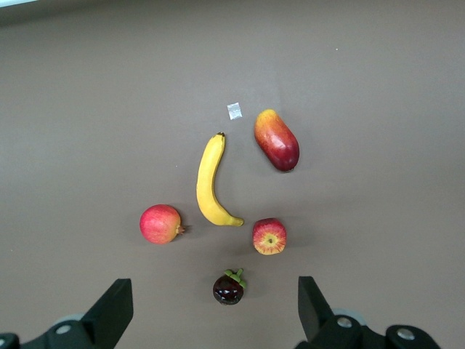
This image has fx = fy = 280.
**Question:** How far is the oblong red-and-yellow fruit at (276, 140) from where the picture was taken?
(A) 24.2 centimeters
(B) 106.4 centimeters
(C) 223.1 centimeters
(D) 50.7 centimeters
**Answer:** D

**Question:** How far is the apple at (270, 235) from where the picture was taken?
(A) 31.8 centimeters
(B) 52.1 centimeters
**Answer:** B

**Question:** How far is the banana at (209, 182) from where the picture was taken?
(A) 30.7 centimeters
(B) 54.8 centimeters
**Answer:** B

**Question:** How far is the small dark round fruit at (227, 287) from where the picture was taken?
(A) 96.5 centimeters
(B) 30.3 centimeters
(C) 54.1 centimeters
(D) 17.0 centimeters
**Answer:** C

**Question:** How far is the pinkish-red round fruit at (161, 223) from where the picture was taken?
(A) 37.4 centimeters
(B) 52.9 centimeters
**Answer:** B

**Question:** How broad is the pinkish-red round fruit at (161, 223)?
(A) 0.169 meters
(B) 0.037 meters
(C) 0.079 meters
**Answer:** C

